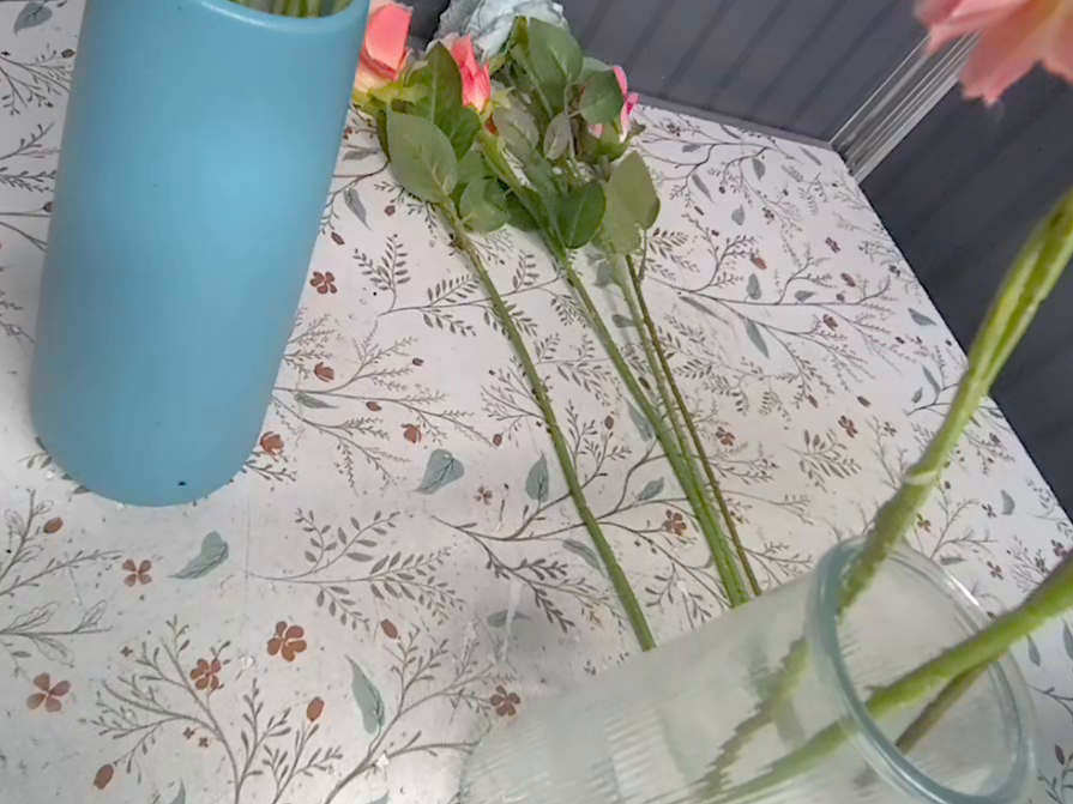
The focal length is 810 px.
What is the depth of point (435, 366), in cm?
46.5
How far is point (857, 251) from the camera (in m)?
0.743
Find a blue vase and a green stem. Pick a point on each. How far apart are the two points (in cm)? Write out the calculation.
Blue vase: pixel (211, 89), depth ~ 21.0 cm
Green stem: pixel (627, 598), depth ~ 43.0 cm
Offset across the image ~ 23.3 cm
Depth offset = 43.0 - 21.0 = 22.0 cm
Total distance = sqrt(offset across the image**2 + depth offset**2) = sqrt(23.3**2 + 22.0**2) = 32.0 cm
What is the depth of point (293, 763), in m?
0.323
